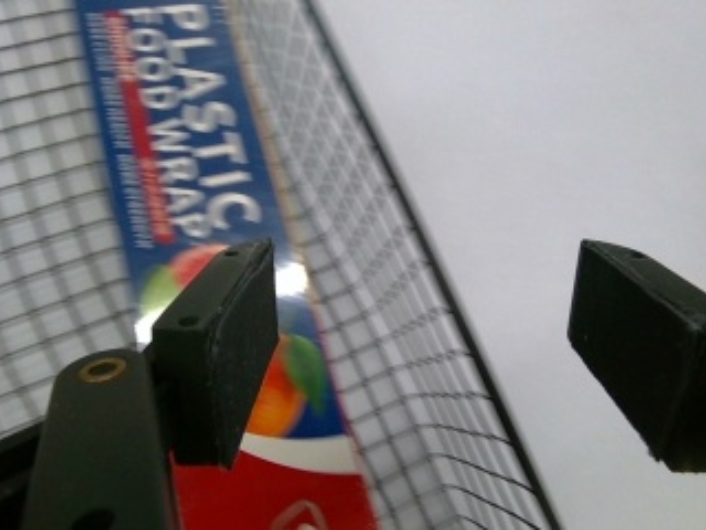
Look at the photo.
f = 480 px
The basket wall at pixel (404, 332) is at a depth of 21.7 centimeters.
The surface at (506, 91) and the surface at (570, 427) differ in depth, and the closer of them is the surface at (570, 427).
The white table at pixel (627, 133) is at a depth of 26.2 centimeters.
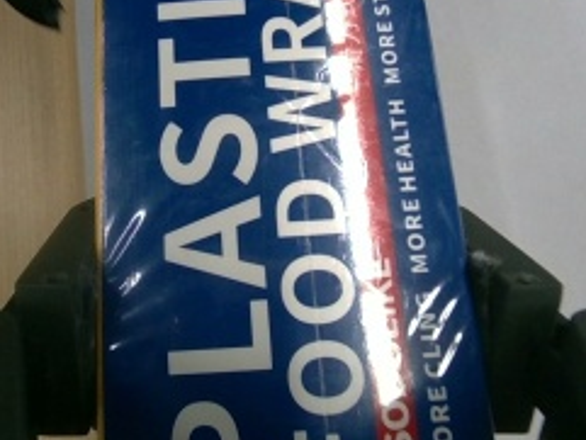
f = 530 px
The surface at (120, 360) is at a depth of 6.5 centimeters.
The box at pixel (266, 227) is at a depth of 6.9 centimeters.
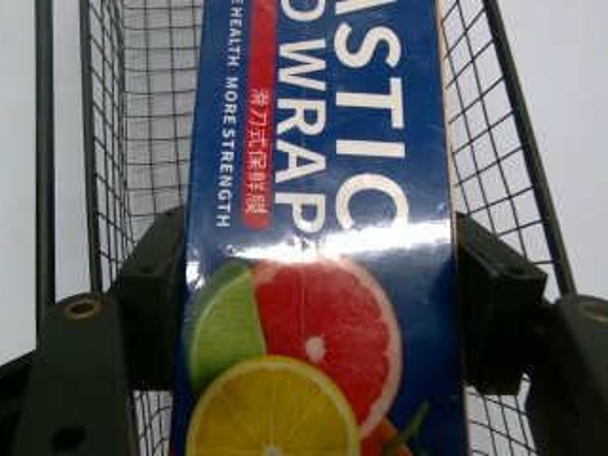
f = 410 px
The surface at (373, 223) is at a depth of 8.1 centimeters.
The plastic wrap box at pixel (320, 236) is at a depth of 7.9 centimeters.
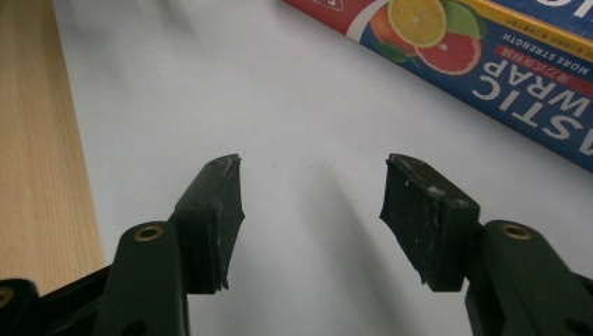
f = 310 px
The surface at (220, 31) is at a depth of 21.2 centimeters.
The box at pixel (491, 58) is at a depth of 13.2 centimeters.
